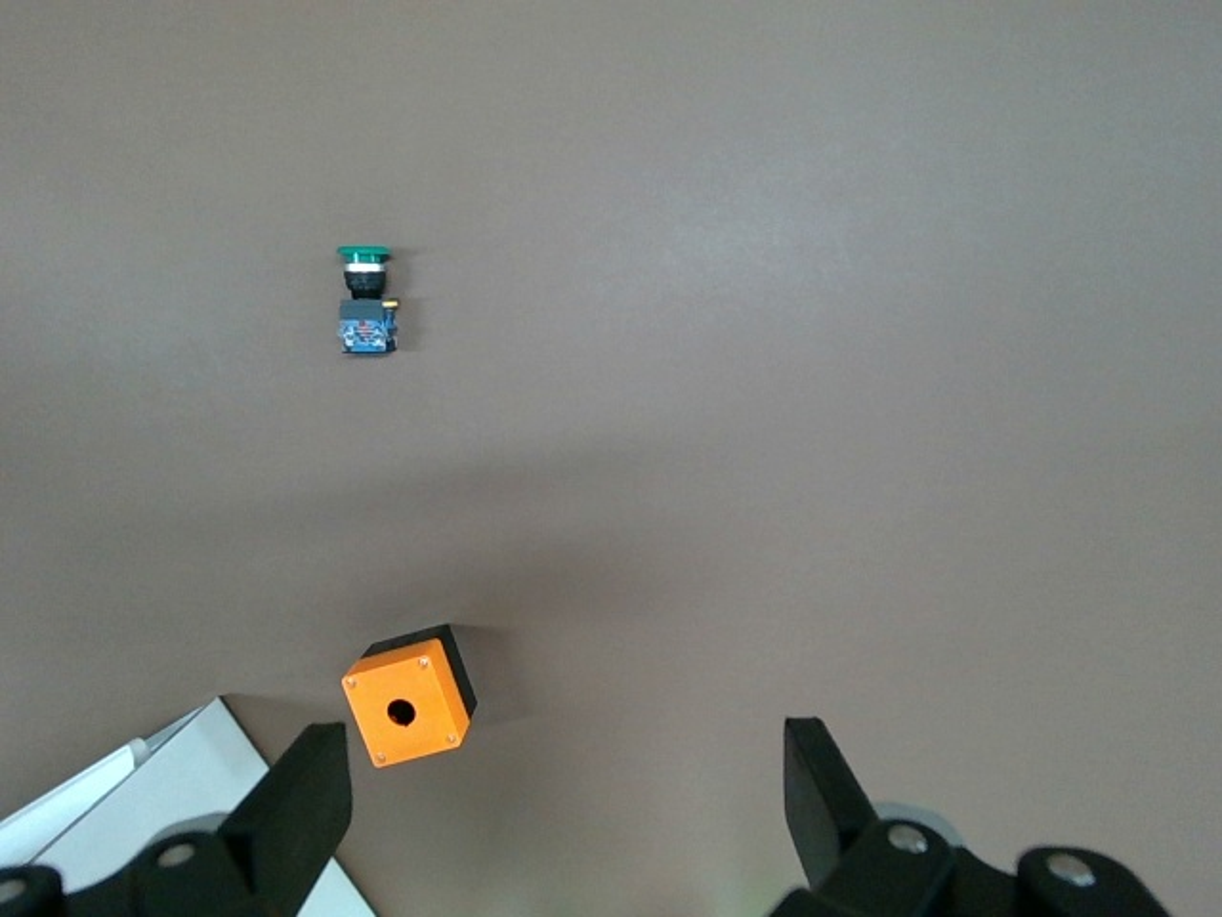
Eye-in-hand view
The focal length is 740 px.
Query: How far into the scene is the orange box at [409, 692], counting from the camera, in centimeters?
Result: around 55.7 cm
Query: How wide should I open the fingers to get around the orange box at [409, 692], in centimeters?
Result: around 9.2 cm
